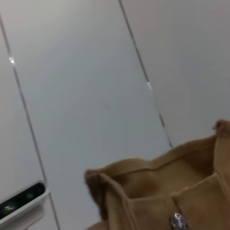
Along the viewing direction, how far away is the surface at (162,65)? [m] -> 0.869
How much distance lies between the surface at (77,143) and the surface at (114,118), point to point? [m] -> 0.141
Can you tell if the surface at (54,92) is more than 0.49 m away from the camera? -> yes
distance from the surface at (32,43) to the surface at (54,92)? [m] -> 0.159
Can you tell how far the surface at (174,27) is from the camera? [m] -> 0.786
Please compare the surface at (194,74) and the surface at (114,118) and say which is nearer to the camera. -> surface at (194,74)
